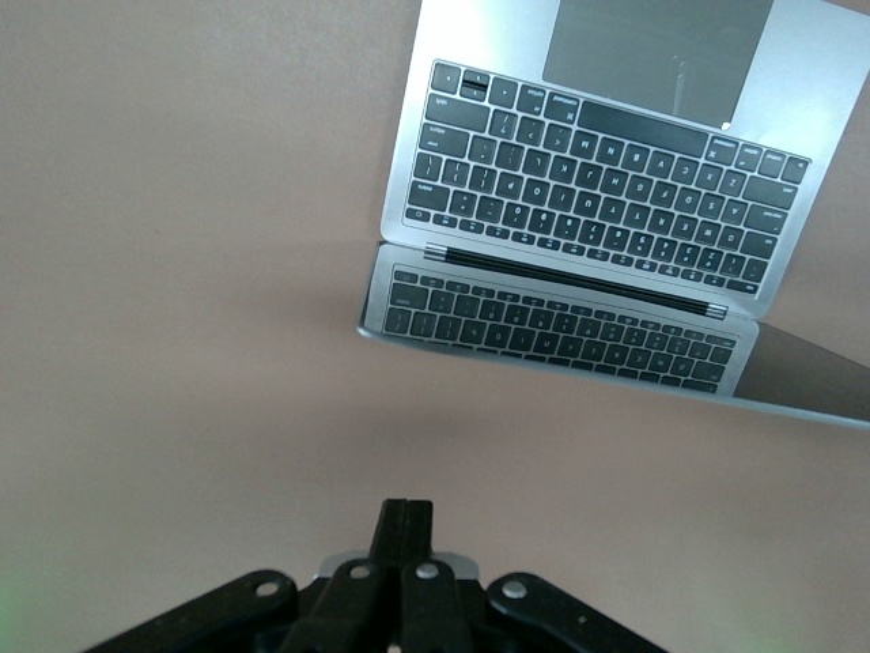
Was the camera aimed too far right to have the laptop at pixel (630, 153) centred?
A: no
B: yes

A

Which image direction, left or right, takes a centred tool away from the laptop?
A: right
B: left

B

